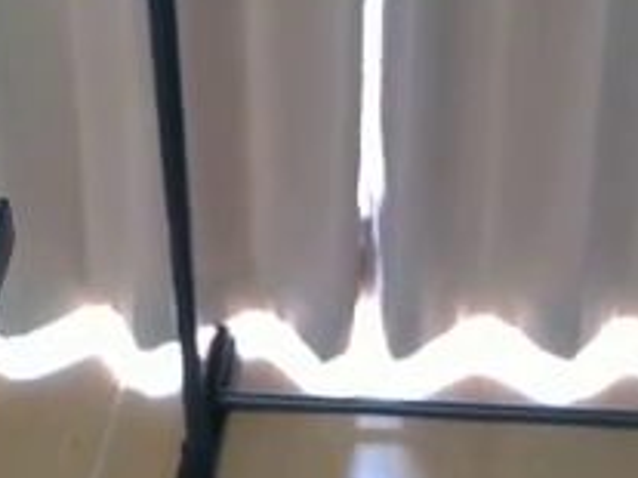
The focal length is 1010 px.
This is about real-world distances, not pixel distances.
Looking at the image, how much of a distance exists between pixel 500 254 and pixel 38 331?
566 mm

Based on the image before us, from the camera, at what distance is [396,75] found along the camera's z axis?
100.5 cm

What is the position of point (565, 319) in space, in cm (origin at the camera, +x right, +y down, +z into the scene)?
(27.7, 9.0, 115.1)

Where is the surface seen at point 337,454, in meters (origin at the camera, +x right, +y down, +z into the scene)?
(0.018, 0.231, 1.086)

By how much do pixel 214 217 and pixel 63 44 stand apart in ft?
0.815

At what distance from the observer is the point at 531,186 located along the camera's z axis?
1076 mm

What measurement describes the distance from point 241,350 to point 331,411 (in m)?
0.151

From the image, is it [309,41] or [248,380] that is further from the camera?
[248,380]

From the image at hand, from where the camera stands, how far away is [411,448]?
1.094m

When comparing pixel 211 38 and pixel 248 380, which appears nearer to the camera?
pixel 211 38

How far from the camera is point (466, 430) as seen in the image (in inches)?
43.87

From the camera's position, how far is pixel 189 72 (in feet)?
3.421

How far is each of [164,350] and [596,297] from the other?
502 mm

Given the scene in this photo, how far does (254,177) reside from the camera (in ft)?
3.700

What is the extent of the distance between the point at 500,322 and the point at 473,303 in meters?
0.040

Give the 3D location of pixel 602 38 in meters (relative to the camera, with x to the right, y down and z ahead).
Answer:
(0.264, -0.188, 0.961)

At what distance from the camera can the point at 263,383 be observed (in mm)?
1179

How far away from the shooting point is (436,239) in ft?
3.664

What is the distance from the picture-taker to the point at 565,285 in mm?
1128

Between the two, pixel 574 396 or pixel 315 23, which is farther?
pixel 574 396

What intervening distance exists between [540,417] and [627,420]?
9.3 centimetres
